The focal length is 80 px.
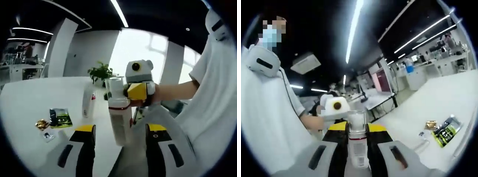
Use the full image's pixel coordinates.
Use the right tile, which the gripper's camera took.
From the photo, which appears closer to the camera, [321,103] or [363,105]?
[321,103]

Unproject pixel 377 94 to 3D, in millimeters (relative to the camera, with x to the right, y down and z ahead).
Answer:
(226, 60, 912)

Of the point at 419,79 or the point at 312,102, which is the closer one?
the point at 419,79

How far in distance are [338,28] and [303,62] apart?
1600 millimetres

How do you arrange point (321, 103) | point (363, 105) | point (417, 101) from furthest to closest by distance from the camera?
point (363, 105), point (417, 101), point (321, 103)

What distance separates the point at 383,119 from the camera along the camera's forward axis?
577 mm

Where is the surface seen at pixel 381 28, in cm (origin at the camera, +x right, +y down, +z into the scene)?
(91.3, -239.8, 231.2)

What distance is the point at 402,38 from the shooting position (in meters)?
3.25

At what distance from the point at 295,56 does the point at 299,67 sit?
58.1 centimetres

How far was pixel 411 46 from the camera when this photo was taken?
3692 millimetres

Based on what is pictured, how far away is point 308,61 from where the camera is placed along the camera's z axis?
2.21m

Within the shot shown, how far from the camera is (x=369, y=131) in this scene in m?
0.09

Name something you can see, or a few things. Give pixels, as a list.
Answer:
- bottle (357, 147)

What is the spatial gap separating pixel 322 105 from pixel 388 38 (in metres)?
4.38

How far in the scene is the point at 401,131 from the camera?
33.1 centimetres

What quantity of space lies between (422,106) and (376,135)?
0.56 meters

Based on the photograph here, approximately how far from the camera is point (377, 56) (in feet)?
1.75

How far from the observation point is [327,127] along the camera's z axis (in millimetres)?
185
